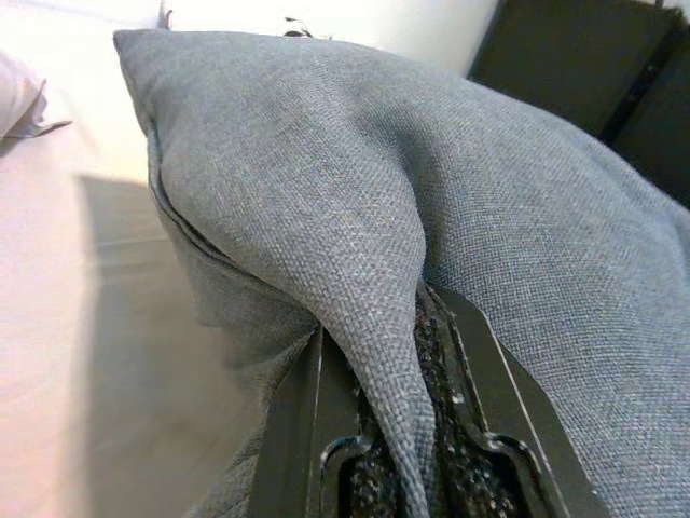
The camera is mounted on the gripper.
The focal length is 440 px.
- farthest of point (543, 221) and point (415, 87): point (415, 87)
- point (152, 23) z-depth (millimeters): 810
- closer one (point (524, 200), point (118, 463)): point (524, 200)
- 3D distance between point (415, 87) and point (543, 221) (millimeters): 54
